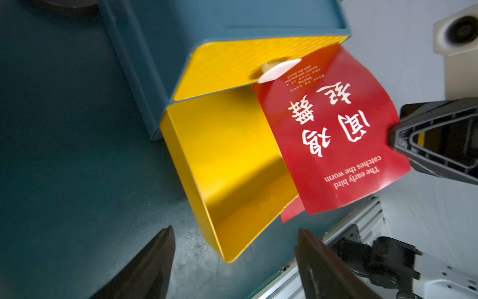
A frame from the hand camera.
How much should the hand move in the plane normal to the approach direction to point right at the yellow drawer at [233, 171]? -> left by 0.005 meters / down by 0.056 meters
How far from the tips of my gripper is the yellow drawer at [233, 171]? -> ~0.152 meters
